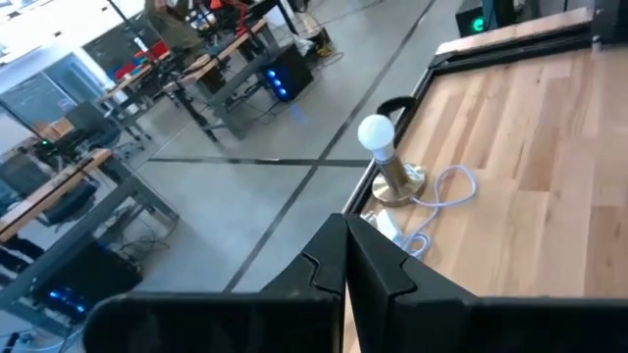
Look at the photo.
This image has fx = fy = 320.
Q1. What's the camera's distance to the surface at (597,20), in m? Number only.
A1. 0.603

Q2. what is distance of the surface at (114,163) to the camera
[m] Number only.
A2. 2.658

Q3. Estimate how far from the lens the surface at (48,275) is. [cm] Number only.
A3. 213.8

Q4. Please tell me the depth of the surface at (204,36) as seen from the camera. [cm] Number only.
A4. 353.0

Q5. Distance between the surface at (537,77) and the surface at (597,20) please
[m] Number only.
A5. 0.146

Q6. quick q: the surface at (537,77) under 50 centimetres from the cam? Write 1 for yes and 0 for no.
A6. 0

